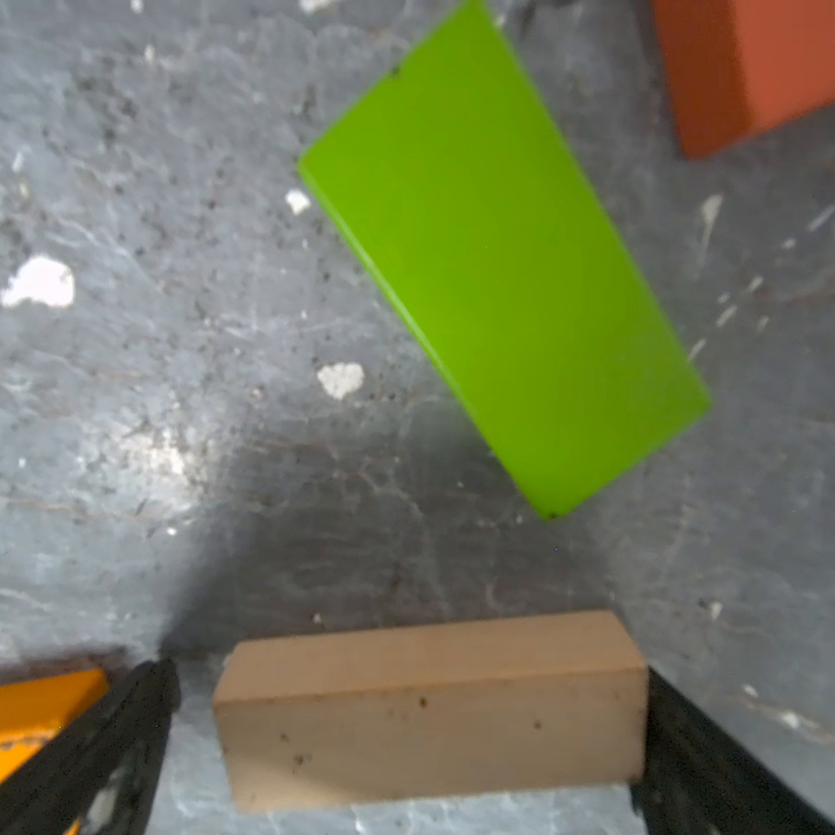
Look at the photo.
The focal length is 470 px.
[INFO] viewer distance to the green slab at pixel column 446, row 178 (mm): 60
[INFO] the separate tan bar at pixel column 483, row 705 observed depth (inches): 3.1
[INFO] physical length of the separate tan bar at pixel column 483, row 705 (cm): 7.4
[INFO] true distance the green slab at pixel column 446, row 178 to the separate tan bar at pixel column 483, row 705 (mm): 78
